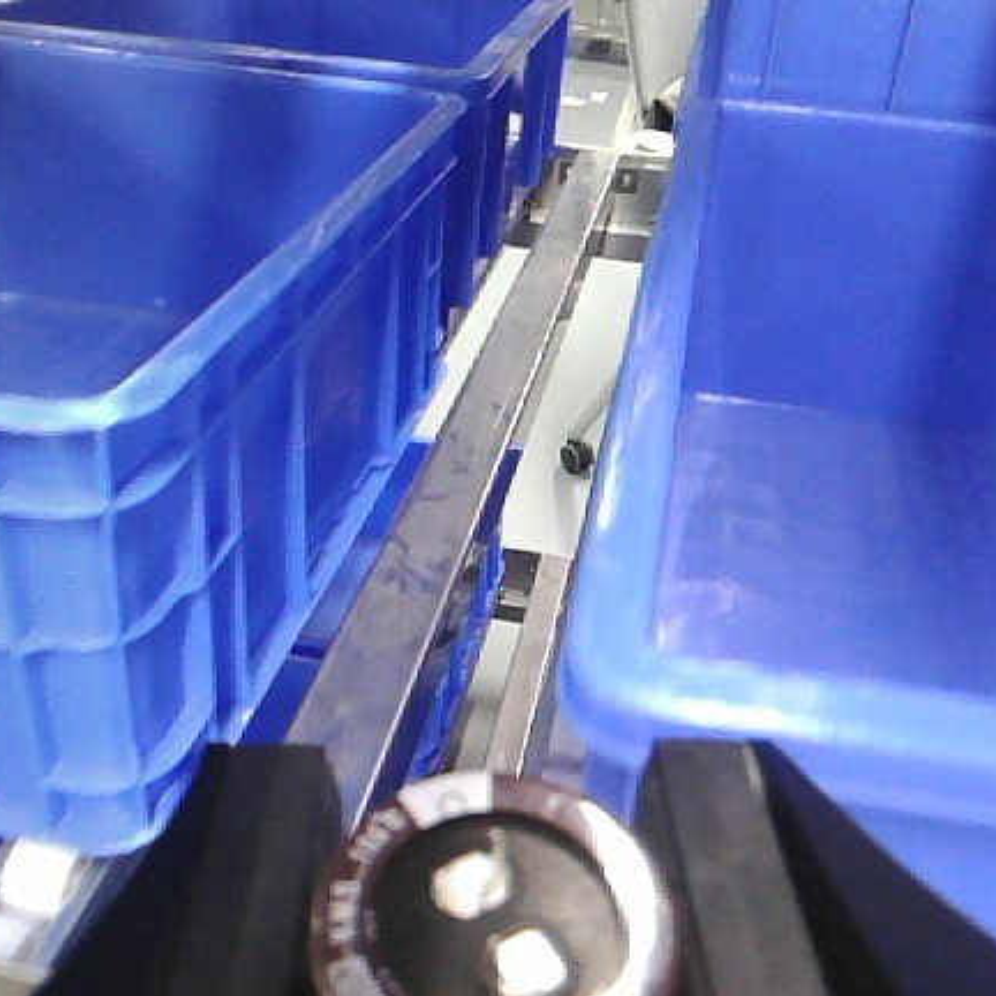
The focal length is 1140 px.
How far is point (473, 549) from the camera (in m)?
0.530
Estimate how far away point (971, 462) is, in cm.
60.0
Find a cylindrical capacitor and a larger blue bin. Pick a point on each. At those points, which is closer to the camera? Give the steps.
Cylindrical capacitor: pixel (494, 927), depth ≈ 8.8 cm
Larger blue bin: pixel (904, 540), depth ≈ 54.5 cm
Depths: 8.8 < 54.5
Closer: cylindrical capacitor
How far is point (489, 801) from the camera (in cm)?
9.7
